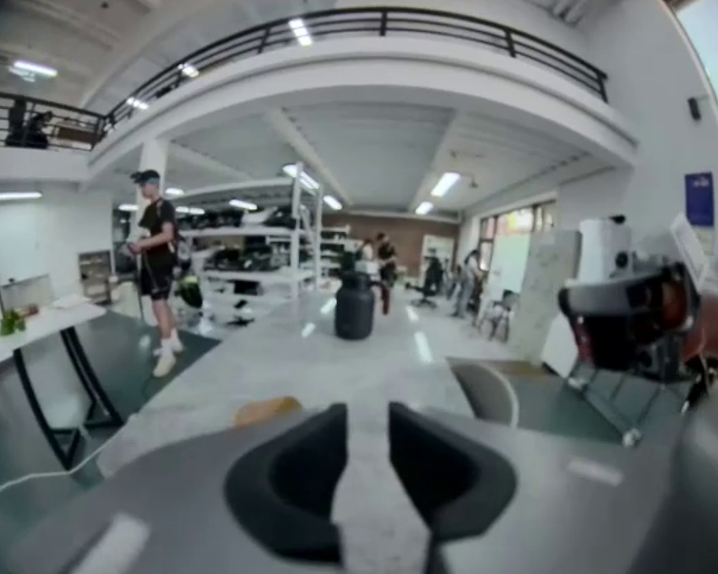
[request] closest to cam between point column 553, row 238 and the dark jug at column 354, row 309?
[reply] the dark jug at column 354, row 309
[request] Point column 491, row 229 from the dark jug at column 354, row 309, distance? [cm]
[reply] 606.1cm
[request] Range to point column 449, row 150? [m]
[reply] 2.629m
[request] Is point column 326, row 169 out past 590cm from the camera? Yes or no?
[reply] no
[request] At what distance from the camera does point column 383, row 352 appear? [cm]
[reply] 59.5cm
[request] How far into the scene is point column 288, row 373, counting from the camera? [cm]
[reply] 46.0cm
